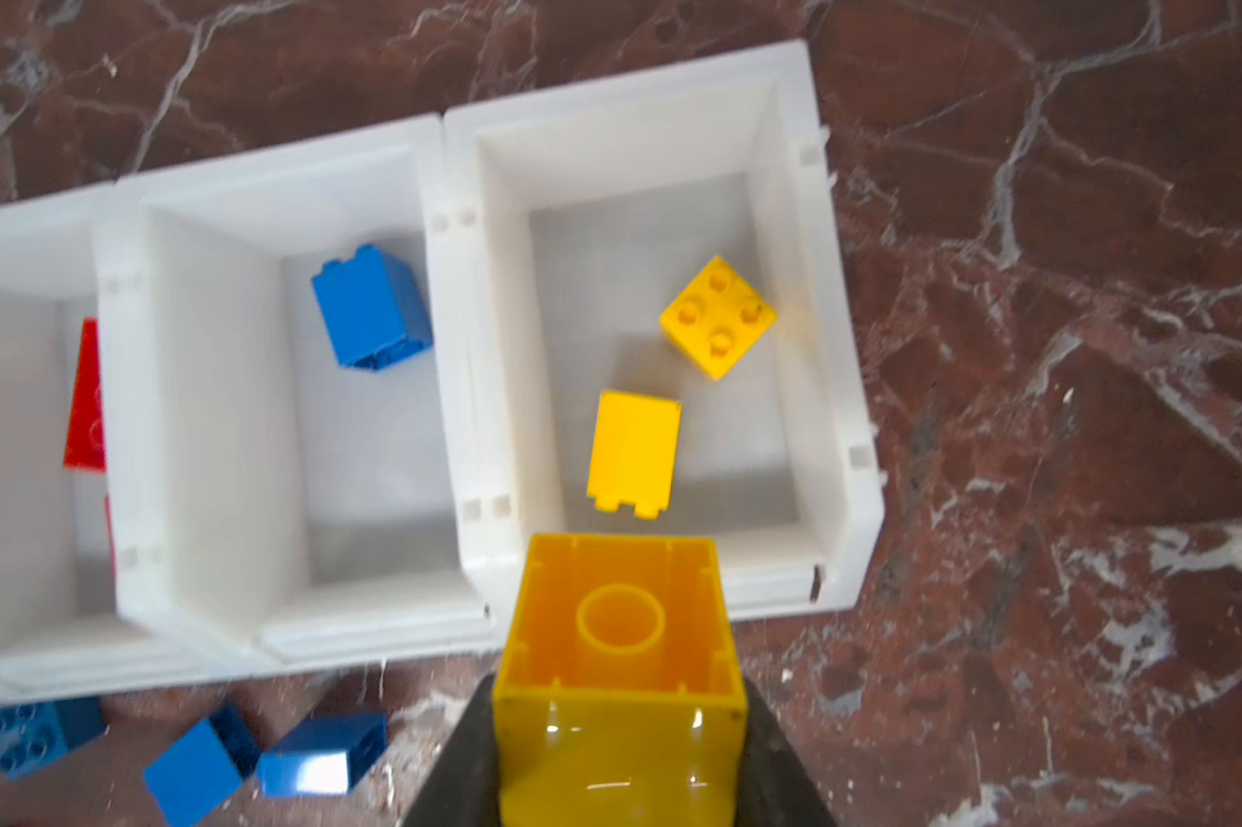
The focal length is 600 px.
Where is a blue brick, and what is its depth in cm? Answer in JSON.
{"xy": [205, 766], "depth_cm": 26.1}
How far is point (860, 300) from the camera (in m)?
0.258
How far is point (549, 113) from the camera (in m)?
0.194
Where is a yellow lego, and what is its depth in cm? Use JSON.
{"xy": [622, 701], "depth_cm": 7.5}
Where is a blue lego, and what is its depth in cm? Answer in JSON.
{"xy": [328, 751], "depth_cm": 24.0}
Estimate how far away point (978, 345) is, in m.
0.252
